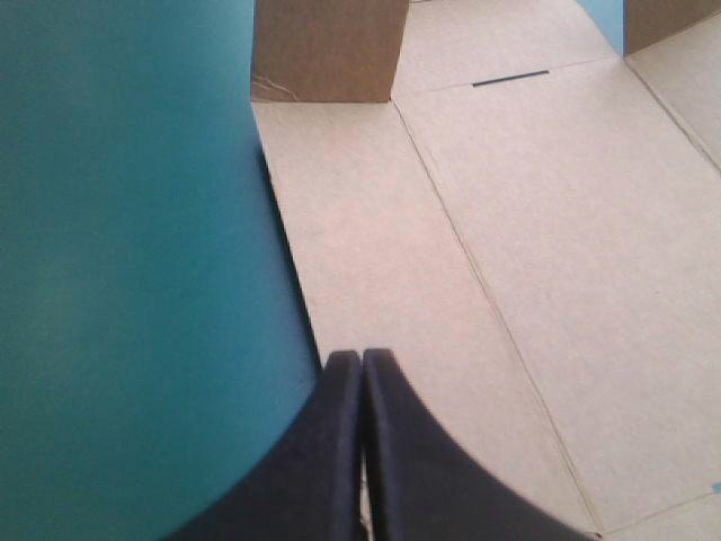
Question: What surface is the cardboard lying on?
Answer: A smooth teal surface.

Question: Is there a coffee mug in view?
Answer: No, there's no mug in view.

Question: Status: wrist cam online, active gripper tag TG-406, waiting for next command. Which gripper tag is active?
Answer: TG-406

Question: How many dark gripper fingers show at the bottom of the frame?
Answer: Two dark gripper fingers are showing.

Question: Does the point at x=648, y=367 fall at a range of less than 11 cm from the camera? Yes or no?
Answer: No

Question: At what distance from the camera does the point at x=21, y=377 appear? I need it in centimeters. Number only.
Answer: 23.4

